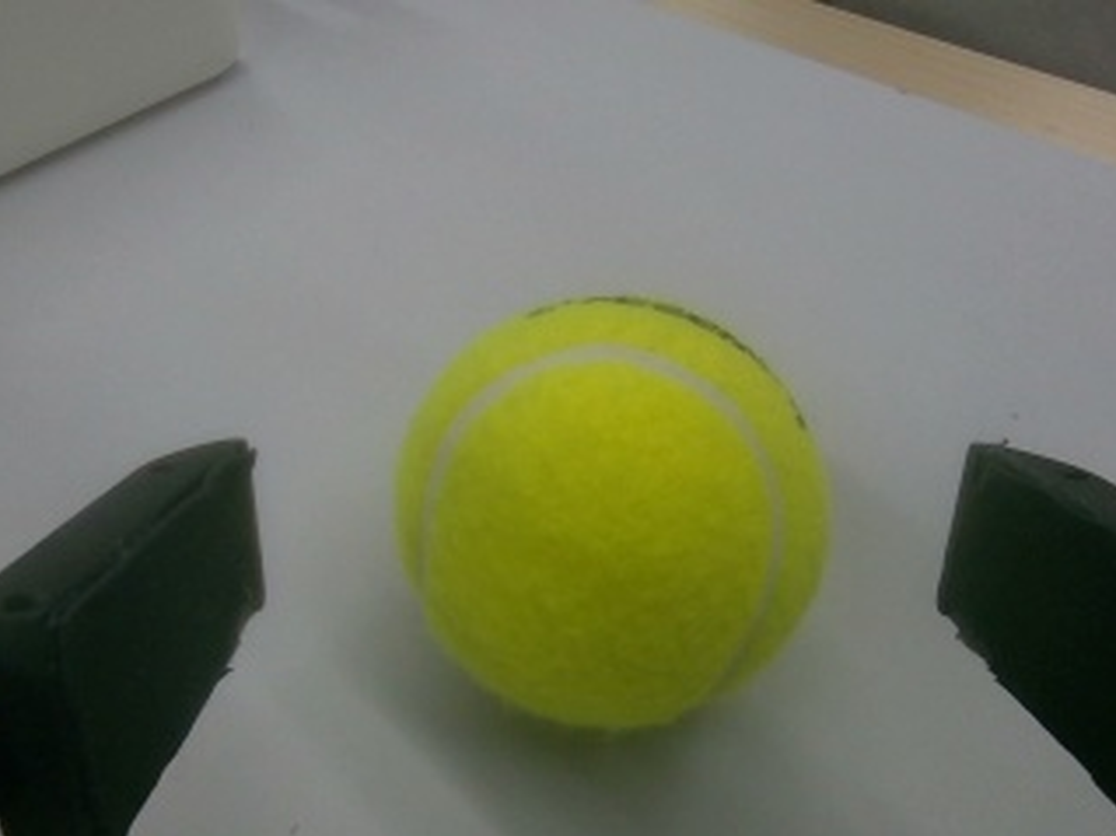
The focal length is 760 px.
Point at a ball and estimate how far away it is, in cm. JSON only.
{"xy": [613, 512], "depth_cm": 9.5}
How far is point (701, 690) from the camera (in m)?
0.107
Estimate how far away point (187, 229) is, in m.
0.223
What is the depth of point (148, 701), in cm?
6.7
